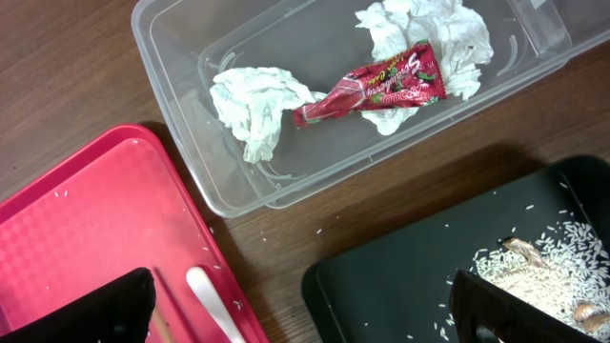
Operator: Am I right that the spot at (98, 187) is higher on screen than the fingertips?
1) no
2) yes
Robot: 2) yes
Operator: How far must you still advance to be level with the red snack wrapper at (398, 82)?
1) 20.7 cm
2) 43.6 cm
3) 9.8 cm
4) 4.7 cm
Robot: 1) 20.7 cm
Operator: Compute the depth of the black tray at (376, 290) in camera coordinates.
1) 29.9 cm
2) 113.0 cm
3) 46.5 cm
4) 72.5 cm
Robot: 1) 29.9 cm
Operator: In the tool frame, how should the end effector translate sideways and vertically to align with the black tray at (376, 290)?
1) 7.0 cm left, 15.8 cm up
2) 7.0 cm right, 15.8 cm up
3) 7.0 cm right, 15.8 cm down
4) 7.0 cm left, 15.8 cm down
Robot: 3) 7.0 cm right, 15.8 cm down
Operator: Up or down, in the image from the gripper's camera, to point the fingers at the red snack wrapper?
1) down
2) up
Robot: 2) up
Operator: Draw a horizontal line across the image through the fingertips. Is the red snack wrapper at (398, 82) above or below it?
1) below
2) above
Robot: 2) above
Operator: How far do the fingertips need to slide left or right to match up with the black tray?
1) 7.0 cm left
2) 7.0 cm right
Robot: 2) 7.0 cm right
